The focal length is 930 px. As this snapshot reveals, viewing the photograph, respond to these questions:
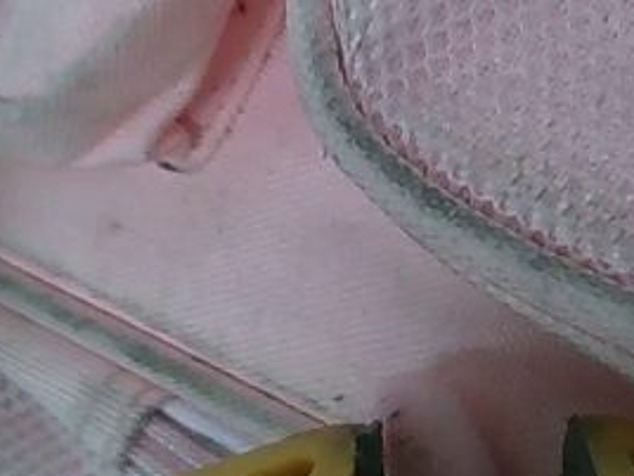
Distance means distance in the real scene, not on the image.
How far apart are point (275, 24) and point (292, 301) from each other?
0.106 ft

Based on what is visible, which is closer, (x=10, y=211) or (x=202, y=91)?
(x=202, y=91)

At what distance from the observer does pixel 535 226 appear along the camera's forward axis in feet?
0.24

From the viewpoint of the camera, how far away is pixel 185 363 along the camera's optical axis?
0.12 m

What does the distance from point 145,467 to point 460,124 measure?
63mm

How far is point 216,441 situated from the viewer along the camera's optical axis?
113 mm

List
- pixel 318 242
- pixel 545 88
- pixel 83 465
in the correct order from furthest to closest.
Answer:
pixel 83 465
pixel 318 242
pixel 545 88

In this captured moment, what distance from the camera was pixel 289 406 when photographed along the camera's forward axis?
0.11 m

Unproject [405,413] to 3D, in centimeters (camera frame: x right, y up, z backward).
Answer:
(1.0, -1.8, -10.1)

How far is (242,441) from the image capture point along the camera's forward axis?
11.1 cm

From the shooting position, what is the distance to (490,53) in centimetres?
7.8

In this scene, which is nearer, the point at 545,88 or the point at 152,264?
the point at 545,88

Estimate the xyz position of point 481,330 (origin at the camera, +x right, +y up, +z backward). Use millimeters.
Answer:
(17, -10, -98)

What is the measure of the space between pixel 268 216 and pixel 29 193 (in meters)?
0.04

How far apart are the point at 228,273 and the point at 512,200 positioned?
0.158 feet

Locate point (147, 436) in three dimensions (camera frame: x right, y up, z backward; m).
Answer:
(-0.020, -0.023, -0.119)

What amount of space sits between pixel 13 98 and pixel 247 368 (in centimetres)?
4.6

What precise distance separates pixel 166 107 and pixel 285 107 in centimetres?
1.5

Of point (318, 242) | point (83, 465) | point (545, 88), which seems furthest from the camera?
point (83, 465)

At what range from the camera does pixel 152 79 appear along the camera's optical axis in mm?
114

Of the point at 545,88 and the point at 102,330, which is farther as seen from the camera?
the point at 102,330

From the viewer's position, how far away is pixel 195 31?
110 mm

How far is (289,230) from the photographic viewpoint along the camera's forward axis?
0.364 ft
